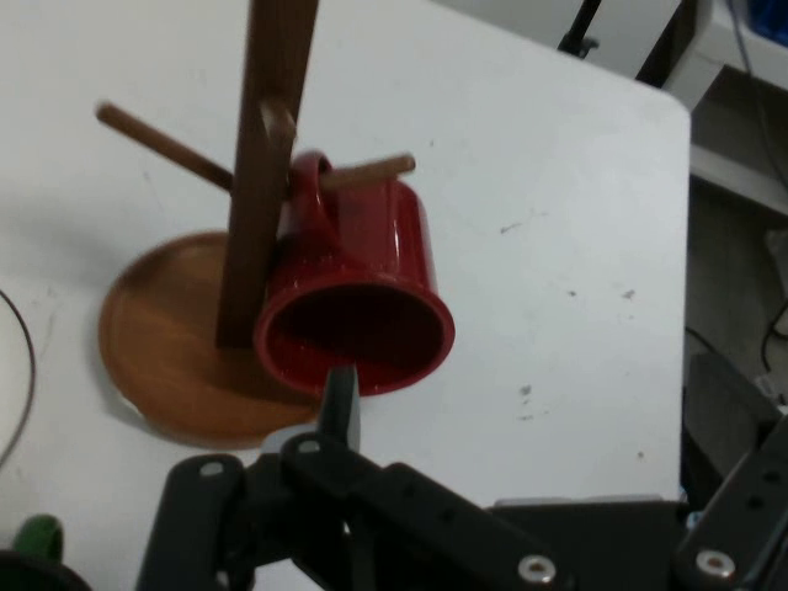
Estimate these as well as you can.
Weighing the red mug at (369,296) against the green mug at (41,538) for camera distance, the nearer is the green mug.
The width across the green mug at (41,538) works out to 1.9 centimetres.
